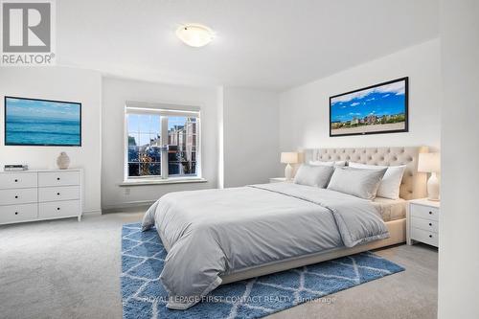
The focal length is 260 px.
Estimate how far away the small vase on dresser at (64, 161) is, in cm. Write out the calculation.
Opposite edges: (63, 151), (63, 169)
Real span ≈ 27.5 cm
Span in the image = 169 - 151 = 18 px
Distance from the camera = focal length · real span / span in the image = 260 · 27.5 / 18 = 397.2 cm
